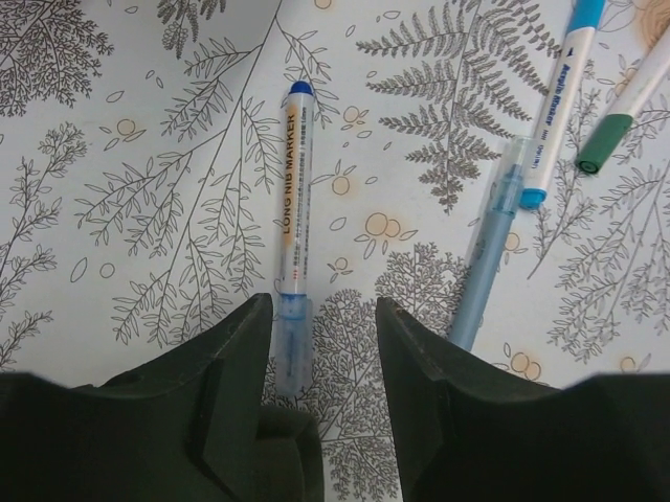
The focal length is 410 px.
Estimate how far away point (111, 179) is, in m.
0.174
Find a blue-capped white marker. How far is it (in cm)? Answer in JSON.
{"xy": [555, 106], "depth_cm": 19.5}
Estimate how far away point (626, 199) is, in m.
0.207
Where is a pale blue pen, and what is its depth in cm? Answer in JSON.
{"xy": [490, 251], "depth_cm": 18.6}
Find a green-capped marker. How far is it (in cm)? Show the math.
Pixel: (618, 110)
Edges: (619, 94), (640, 109)
Size in the image = √((640 - 619)² + (109 - 94)²) = 26 px
Actual size ≈ 1.3 cm
Depth = focal length × actual size / size in the image = 410 × 1.3 / 26 = 20.5 cm
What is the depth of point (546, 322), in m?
0.198
